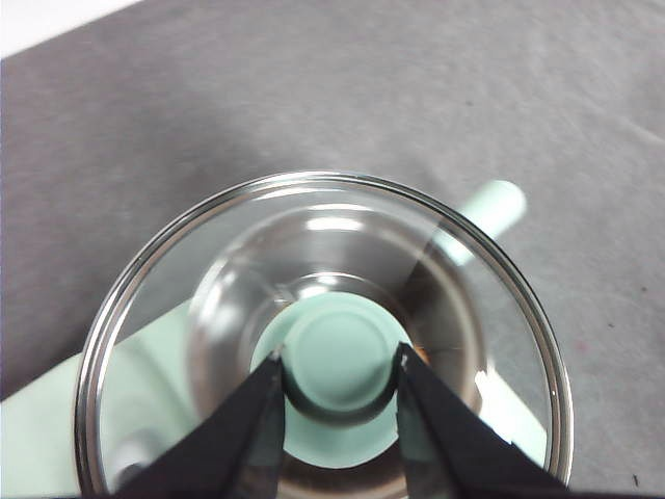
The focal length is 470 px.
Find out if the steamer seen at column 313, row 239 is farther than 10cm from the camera Yep.
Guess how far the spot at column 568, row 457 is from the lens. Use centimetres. Its depth is about 14.9cm.
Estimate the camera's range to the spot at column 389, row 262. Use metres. The depth is 0.193m.
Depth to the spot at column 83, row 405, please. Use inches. Around 5.7in.
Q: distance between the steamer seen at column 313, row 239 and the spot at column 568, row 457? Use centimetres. It's about 11.4cm.
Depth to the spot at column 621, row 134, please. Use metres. The depth is 0.496m.
